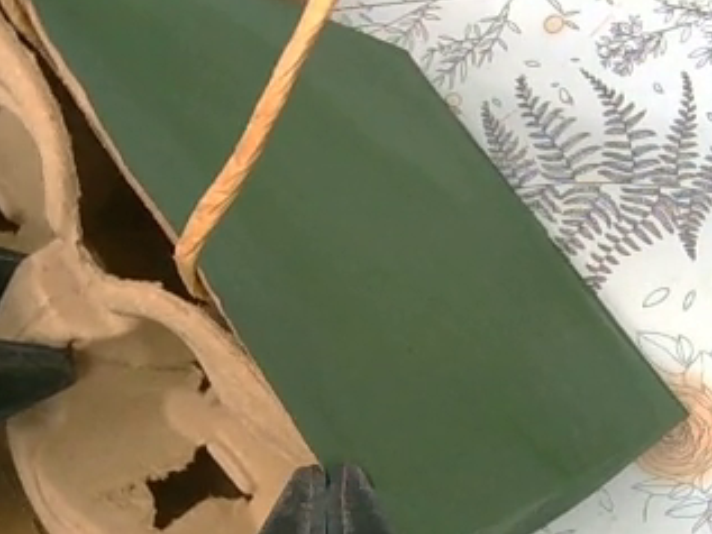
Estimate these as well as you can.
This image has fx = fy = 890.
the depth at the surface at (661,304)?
379 mm from the camera.

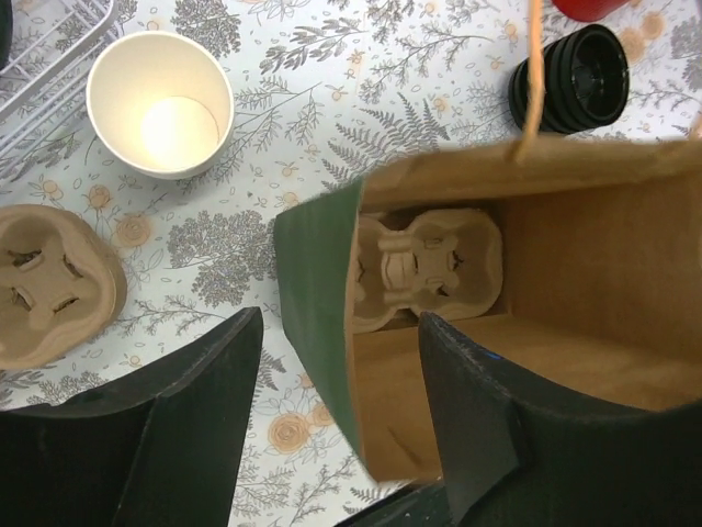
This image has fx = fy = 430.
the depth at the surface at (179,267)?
388 mm from the camera.

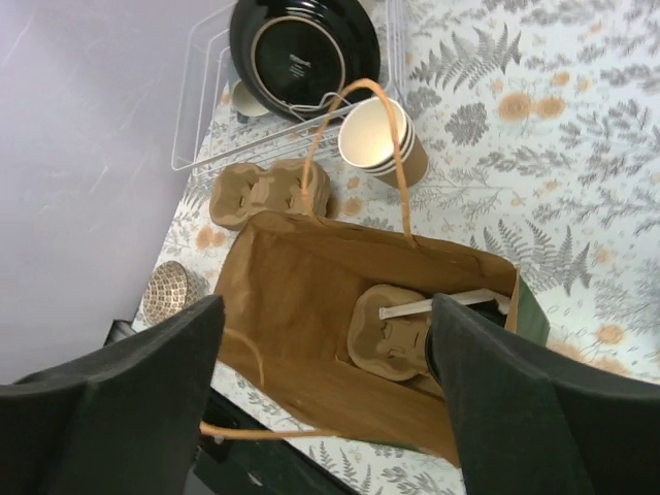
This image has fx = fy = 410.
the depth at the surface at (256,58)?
565 mm from the camera.

